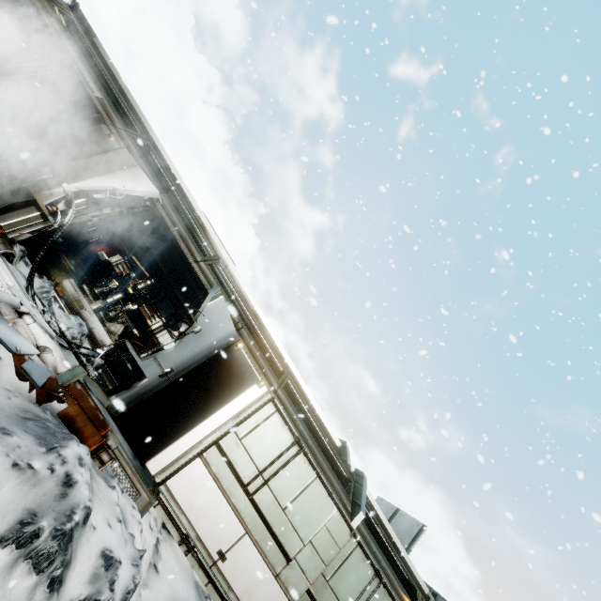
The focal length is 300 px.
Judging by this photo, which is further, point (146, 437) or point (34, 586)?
point (146, 437)

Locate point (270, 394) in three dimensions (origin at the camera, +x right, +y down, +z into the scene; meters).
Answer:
(-0.68, 2.15, 6.86)

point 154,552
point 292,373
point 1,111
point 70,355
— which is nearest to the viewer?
point 154,552

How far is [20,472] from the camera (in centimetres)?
249

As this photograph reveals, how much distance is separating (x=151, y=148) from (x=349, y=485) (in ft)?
34.6

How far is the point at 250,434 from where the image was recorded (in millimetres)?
6379

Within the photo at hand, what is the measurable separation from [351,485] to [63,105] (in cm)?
1117

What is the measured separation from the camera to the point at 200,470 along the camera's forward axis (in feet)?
19.3

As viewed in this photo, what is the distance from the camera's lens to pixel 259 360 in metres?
7.29

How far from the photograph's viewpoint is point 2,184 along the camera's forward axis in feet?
17.5

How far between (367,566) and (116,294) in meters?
12.0

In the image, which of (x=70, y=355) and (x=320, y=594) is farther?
(x=320, y=594)

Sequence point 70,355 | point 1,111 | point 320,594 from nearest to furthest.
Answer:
1. point 70,355
2. point 1,111
3. point 320,594

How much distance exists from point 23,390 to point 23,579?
239cm

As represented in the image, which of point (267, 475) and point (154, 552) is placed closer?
point (154, 552)

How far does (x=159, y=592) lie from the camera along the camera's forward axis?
14.0 feet

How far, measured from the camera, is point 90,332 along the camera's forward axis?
1080 cm

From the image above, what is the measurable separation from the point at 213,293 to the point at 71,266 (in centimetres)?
1121

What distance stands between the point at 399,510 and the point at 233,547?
43.5 ft

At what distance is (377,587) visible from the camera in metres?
6.82

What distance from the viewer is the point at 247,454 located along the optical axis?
6.28 meters

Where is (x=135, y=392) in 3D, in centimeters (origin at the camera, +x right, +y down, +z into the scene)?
(-308, 171, 561)

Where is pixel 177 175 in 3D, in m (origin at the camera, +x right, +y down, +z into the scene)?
(-4.08, -4.18, 10.02)
